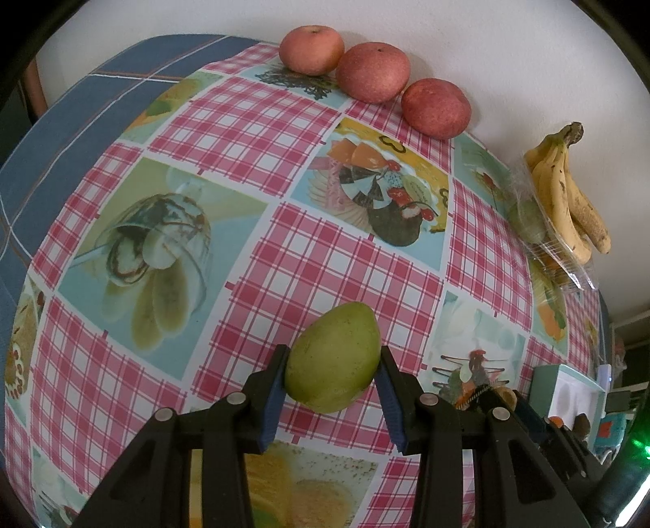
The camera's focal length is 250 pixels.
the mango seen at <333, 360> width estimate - 4.9 cm
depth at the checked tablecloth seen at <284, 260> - 13.9 cm
